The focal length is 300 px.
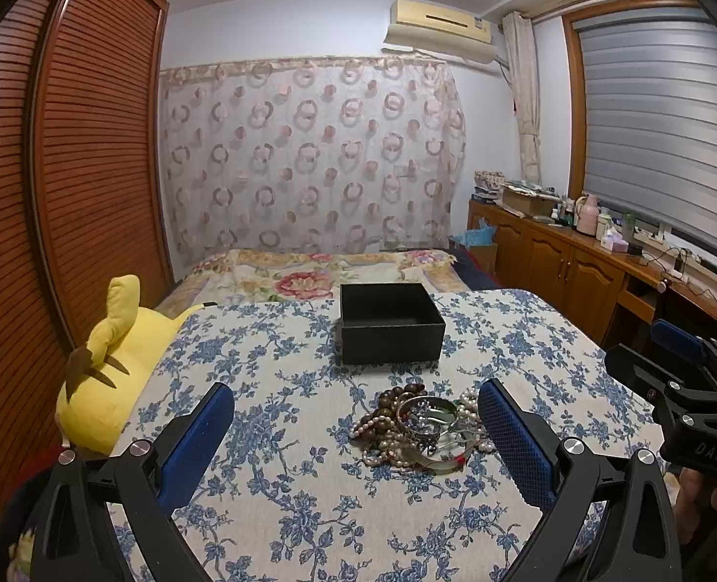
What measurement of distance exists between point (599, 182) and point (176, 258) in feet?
10.256

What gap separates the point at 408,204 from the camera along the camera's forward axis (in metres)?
2.233

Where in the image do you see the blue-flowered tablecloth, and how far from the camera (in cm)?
[278,460], 24.0 cm

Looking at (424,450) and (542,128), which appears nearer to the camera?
(424,450)

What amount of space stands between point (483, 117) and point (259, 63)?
70.47 inches

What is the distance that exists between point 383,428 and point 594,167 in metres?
2.161

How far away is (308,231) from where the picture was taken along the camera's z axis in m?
2.202

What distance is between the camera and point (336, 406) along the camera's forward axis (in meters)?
0.308

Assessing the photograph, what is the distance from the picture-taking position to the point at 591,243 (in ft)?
4.064

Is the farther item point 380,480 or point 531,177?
point 531,177

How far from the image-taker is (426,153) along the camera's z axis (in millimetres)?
2080

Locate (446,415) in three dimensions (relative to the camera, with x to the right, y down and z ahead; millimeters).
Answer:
(85, 120, 265)

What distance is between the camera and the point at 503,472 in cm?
22.0

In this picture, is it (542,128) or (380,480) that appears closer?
(380,480)

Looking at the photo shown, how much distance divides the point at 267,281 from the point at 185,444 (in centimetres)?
128.1

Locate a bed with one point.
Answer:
(317, 274)

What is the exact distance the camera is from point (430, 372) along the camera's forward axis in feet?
1.188

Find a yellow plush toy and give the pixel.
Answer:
[111,362]

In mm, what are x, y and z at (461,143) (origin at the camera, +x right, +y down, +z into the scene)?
(812, -1166, 2084)

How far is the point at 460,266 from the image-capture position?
4.794ft
